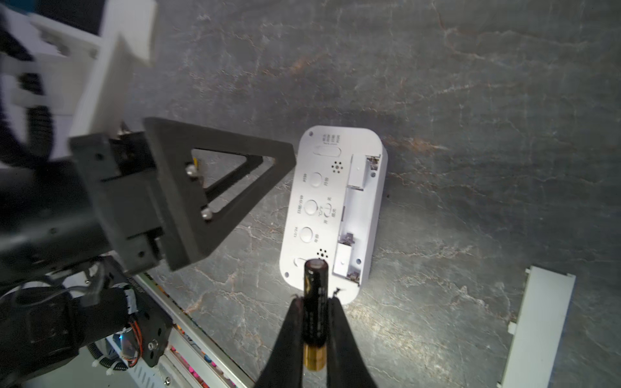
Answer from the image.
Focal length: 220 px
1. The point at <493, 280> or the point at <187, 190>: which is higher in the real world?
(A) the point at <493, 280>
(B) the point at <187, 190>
B
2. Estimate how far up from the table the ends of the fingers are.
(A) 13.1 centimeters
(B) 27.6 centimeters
A
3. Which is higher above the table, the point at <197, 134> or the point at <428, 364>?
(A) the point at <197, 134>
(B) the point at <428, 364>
A
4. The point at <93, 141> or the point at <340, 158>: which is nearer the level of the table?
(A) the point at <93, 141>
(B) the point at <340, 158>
B
